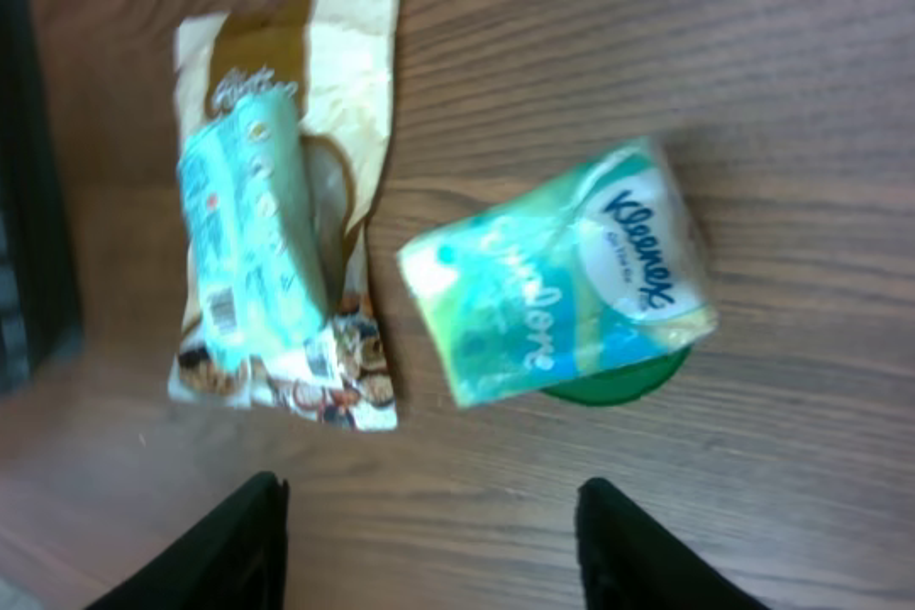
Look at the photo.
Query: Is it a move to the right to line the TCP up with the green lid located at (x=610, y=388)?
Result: yes
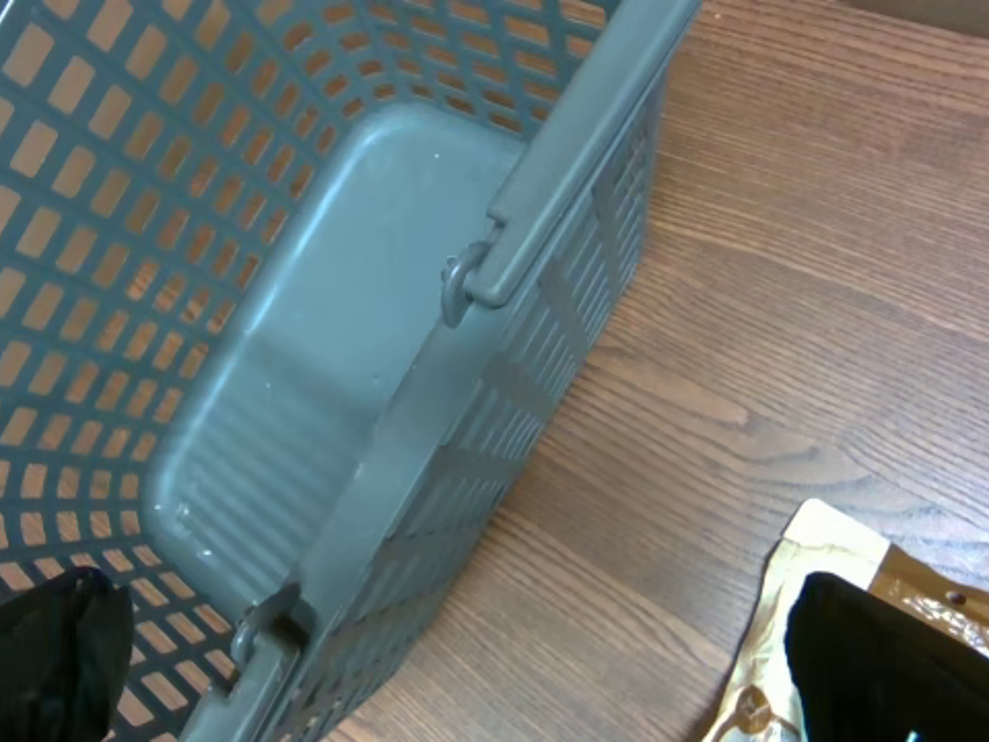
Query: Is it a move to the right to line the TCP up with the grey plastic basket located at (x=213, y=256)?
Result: no
